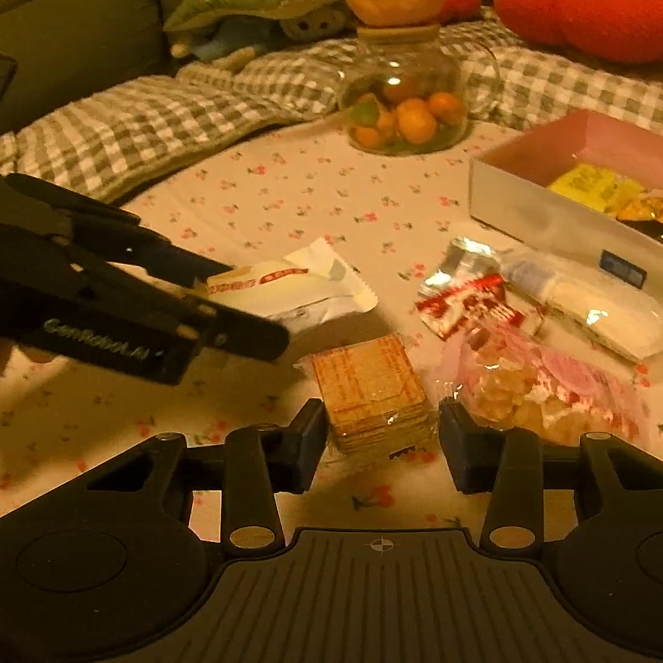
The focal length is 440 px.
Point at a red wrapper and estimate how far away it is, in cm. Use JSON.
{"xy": [446, 312], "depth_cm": 23.9}
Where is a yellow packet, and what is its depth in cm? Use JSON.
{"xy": [601, 189], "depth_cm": 30.1}
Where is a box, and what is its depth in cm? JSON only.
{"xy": [508, 197], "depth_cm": 28.8}
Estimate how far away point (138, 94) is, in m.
0.560
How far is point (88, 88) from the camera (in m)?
0.651
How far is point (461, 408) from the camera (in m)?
0.116
